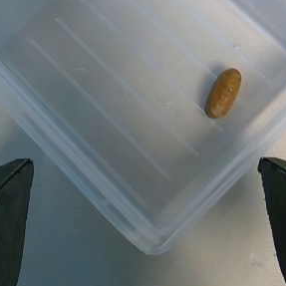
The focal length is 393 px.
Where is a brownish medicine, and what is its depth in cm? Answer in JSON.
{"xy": [223, 92], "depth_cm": 14.4}
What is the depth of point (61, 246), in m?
0.141
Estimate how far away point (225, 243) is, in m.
0.136
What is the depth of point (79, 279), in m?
0.138
